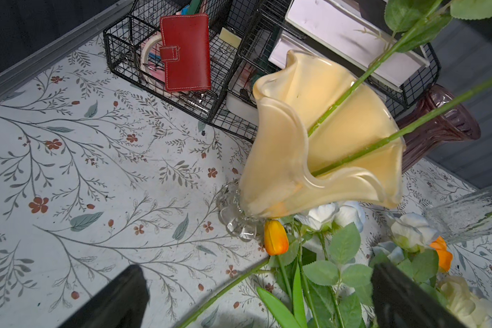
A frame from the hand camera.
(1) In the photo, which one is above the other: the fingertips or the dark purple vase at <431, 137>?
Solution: the dark purple vase at <431, 137>
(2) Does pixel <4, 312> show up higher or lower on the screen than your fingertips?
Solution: lower
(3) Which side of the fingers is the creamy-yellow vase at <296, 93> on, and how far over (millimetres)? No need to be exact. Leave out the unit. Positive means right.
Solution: 41
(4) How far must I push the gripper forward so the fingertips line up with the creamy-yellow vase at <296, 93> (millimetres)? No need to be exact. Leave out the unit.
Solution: 180
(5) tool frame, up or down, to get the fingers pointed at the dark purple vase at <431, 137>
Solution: down
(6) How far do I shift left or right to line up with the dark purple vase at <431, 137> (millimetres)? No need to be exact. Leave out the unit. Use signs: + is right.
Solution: 261
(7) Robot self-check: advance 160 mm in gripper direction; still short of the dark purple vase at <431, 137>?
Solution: yes
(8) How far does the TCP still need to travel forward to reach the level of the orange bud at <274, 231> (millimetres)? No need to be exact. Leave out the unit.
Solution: 177
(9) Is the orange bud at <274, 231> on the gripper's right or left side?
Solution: right
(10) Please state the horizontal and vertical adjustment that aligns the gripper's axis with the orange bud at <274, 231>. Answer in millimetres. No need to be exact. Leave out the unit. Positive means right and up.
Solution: 24, -165
